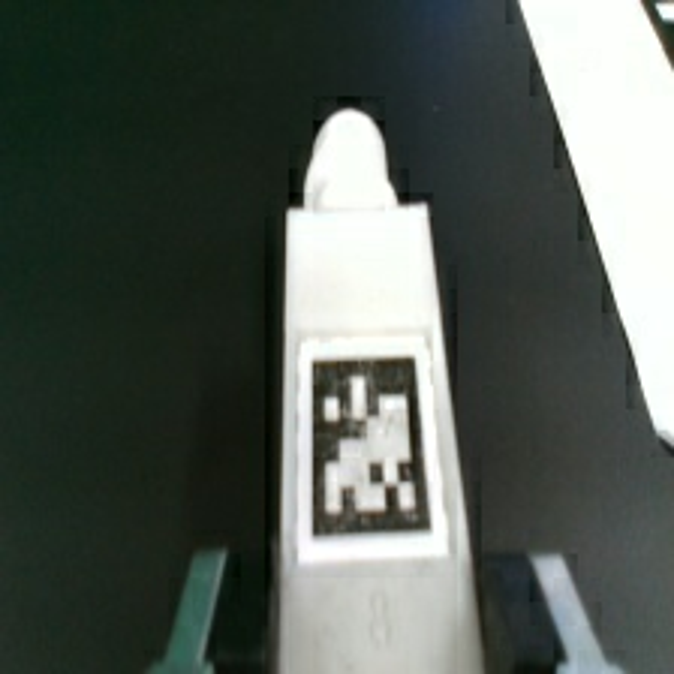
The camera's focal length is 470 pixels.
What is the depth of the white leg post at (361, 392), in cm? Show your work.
Real size ≈ 2.6 cm
Opposite edges: (284, 392), (449, 392)
Apparent size = 449 - 284 = 165 px
Depth = focal length × real size / apparent size = 470 × 2.6 / 165 = 7.4 cm
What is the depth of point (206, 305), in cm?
13.0
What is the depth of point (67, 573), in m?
0.103
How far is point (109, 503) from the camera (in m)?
0.109
